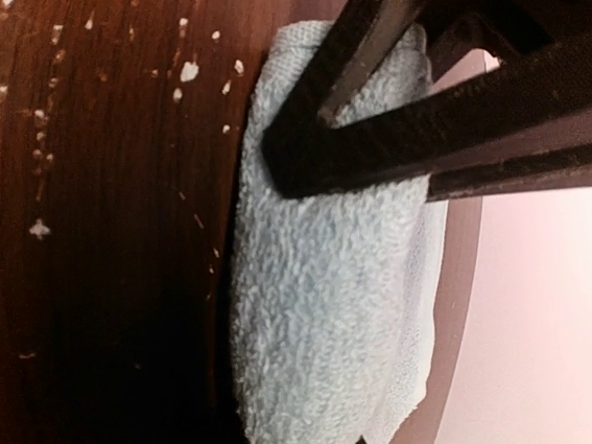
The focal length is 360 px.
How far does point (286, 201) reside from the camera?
66 mm

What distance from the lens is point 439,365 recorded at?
364 millimetres

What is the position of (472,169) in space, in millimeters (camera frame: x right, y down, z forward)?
(37, -11, 67)

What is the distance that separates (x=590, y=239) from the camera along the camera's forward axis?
0.389m

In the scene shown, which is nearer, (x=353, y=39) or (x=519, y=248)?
(x=353, y=39)

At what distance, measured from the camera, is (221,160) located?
0.081m

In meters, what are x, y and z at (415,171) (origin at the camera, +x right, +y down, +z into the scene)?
(0.020, -0.008, 0.057)

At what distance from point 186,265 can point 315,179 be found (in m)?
0.036

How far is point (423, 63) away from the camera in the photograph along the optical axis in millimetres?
68

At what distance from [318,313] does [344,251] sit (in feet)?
0.039

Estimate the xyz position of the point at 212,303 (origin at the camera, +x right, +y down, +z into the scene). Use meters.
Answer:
(-0.020, 0.020, 0.083)

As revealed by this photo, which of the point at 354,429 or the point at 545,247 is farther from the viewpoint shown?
the point at 545,247

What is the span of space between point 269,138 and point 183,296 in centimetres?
4.0

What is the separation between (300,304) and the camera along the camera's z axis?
2.41 inches

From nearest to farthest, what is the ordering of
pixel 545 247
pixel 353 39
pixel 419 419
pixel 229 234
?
1. pixel 353 39
2. pixel 229 234
3. pixel 419 419
4. pixel 545 247

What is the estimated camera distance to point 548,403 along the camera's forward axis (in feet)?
1.358

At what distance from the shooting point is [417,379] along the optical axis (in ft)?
0.577

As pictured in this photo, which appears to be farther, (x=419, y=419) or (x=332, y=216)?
(x=419, y=419)

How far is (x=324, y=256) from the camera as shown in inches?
2.44

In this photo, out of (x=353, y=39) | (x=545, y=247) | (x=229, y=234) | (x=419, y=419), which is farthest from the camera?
(x=545, y=247)

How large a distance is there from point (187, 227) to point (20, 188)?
3.7 cm

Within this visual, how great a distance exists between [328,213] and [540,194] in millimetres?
515

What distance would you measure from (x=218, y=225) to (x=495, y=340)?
54.8 centimetres
